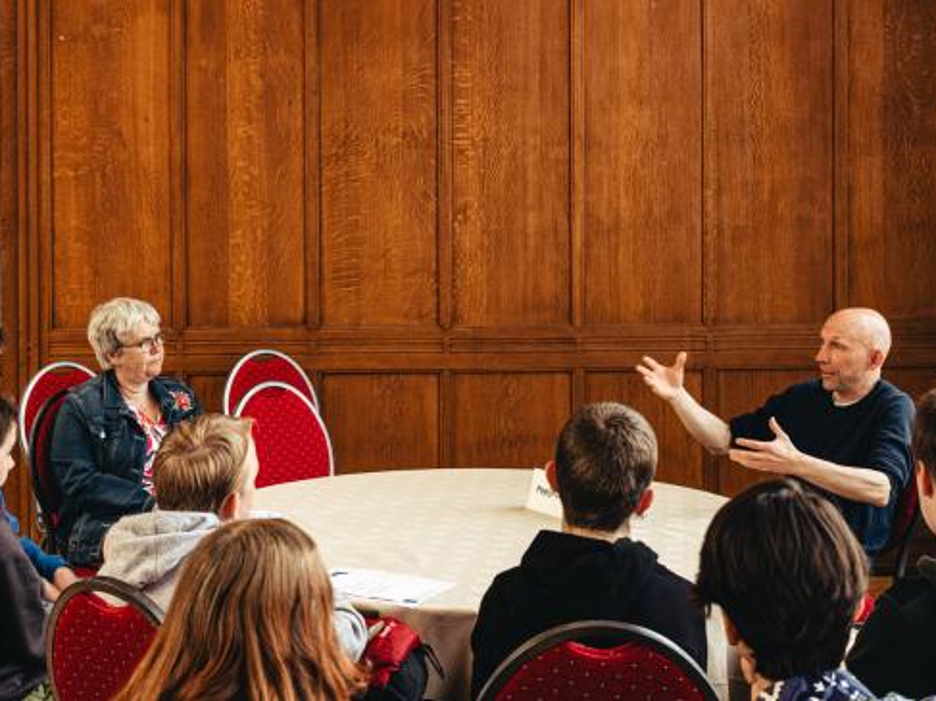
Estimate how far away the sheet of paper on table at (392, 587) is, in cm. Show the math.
Endpoints: (331, 580), (451, 587)
Actual size ≈ 25.6 cm
Size in pixels = √((451 − 331)² + (587 − 580)²) = 120 px
Focal length ≈ 1420 px
Depth = focal length × actual size / size in pixels = 1420 × 25.6 / 120 = 302.9 cm
